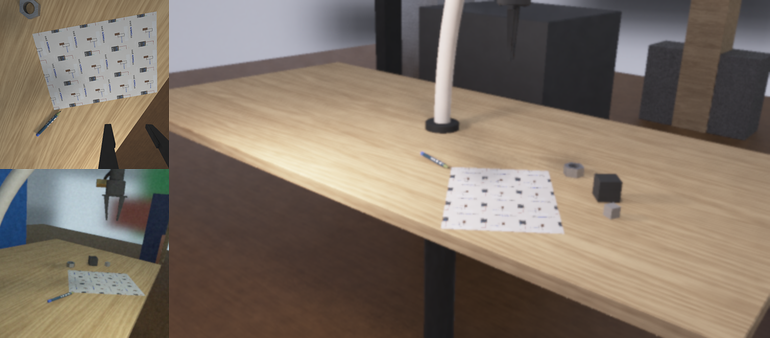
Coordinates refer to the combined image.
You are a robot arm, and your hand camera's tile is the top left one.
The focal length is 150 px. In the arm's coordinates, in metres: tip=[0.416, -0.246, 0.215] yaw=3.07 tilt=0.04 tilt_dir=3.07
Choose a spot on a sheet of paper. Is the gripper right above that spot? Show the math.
Sheet of paper: at (100, 60)
Where the gripper would land: (99, 64)
Gap right in the picture ≈ 0.000 m
Gap up in the picture ≈ 0.009 m
Picture right, in the arm's axes = (cos(yaw), sin(yaw)) = (cos(3.07), sin(3.07)) = (-0.997, 0.072)
Picture up, in the arm's axes = (-sin(yaw), cos(yaw)) = (-0.072, -0.997)
Move = gap right × picture right + gap up × picture up = 0.000 × (-0.997, 0.072) + 0.009 × (-0.072, -0.997) = (-0.001, -0.009) m
Goal = tip + move = (0.416, -0.246) + (-0.001, -0.009) = (0.415, -0.255) m
Distance to move = √((-0.001)² + (-0.009)²) = 0.009 m
Lined up (within 0.02 m)? 0.009 < 0.02, so yes
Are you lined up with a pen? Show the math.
Pen: at (48, 124)
Where the gripper would land: (99, 64)
Gap right in the picture ≈ -0.145 m
Gap up in the picture ≈ -0.175 m
Picture right, in the arm's axes = (cos(yaw), sin(yaw)) = (cos(3.07), sin(3.07)) = (-0.997, 0.072)
Picture up, in the arm's axes = (-sin(yaw), cos(yaw)) = (-0.072, -0.997)
Move = gap right × picture right + gap up × picture up = -0.145 × (-0.997, 0.072) + (-0.175) × (-0.072, -0.997) = (0.157, 0.164) m
Goal = tip + move = (0.416, -0.246) + (0.157, 0.164) = (0.573, -0.082) m
Distance to move = √(0.157² + 0.164²) = 0.227 m
Lined up (within 0.02 m)? 0.227 ≥ 0.02, so no
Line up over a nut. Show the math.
Nut: at (24, 11)
Where the gripper would land: (99, 64)
Gap right in the picture ≈ -0.168 m
Gap up in the picture ≈ 0.120 m
Picture right, in the arm's axes = (cos(yaw), sin(yaw)) = (cos(3.07), sin(3.07)) = (-0.997, 0.072)
Picture up, in the arm's axes = (-sin(yaw), cos(yaw)) = (-0.072, -0.997)
Move = gap right × picture right + gap up × picture up = -0.168 × (-0.997, 0.072) + 0.120 × (-0.072, -0.997) = (0.159, -0.132) m
Goal = tip + move = (0.416, -0.246) + (0.159, -0.132) = (0.575, -0.378) m
Distance to move = √(0.159² + (-0.132)²) = 0.207 m
Lined up to begin with (within 0.02 m)? 0.207 ≥ 0.02, so no
